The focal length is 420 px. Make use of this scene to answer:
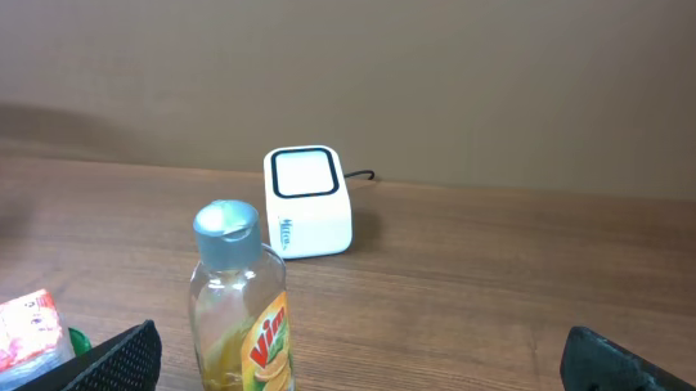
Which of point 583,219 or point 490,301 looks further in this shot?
point 583,219

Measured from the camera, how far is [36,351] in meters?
0.202

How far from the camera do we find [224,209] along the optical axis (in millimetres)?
204

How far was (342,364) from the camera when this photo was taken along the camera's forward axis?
0.324 meters

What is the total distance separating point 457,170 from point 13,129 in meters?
0.779

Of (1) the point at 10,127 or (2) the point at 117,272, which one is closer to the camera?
(2) the point at 117,272

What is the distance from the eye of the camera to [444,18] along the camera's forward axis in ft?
1.717

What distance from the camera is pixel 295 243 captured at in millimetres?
447

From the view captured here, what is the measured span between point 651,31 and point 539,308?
36.6 centimetres

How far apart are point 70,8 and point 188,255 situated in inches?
17.70

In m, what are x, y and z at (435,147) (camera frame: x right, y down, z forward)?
(0.128, -0.070, 0.604)

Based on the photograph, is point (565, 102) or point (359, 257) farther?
point (565, 102)

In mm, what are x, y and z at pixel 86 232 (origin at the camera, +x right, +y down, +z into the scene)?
(-320, 45, 520)

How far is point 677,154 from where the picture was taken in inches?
21.05

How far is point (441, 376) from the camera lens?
1.021 feet

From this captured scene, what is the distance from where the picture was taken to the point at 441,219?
528 mm

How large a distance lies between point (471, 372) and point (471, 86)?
0.376 metres

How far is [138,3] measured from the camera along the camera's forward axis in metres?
0.603

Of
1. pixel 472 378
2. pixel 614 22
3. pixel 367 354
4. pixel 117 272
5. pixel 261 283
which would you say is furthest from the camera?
pixel 614 22

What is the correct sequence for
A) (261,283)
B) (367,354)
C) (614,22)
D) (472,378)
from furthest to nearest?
(614,22) → (367,354) → (472,378) → (261,283)

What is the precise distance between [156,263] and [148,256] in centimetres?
1.8

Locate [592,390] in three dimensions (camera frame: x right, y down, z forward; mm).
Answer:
(49, 39, 81)

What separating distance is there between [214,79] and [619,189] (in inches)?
23.99
